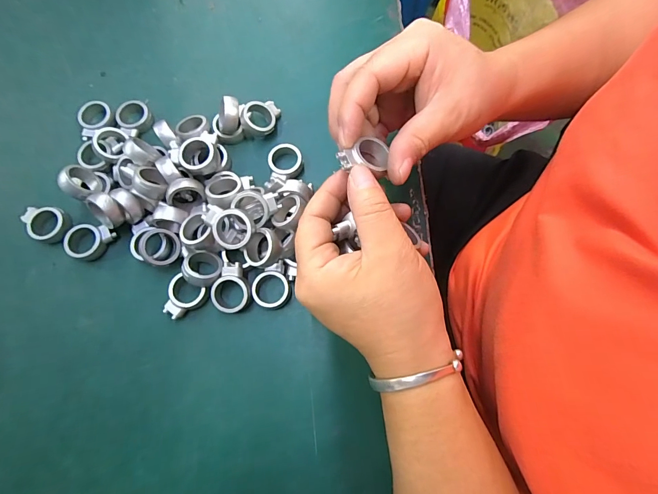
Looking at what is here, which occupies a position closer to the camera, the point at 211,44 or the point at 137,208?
the point at 137,208

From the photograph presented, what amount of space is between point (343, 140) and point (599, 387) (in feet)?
0.533

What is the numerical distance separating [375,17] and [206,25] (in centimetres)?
15.2

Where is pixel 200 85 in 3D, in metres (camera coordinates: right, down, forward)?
(-0.109, -0.137, 0.299)

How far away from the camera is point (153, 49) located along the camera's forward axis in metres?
0.308

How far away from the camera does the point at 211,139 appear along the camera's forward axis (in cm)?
26.6

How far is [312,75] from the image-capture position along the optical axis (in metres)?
0.303

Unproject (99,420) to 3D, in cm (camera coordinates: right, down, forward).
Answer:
(-14.9, 11.2, 23.0)

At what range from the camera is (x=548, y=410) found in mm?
152

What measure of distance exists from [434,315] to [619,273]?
0.082 metres

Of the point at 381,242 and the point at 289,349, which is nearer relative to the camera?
the point at 381,242

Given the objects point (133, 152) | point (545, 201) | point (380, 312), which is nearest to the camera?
point (380, 312)

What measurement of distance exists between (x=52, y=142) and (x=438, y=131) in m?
0.298

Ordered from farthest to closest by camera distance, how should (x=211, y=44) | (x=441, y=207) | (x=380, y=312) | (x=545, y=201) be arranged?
(x=441, y=207), (x=211, y=44), (x=545, y=201), (x=380, y=312)

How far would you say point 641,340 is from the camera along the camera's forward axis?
0.133 meters

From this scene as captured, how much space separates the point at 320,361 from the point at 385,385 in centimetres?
7.1

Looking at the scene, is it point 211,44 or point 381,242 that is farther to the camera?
point 211,44

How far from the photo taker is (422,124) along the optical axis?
20.2cm

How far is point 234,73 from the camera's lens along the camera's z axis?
303 millimetres

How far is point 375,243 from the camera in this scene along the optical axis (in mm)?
177

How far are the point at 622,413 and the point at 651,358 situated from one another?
23mm

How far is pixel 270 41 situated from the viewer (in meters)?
0.314

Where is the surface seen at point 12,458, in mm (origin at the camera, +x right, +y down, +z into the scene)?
(-199, 133, 223)
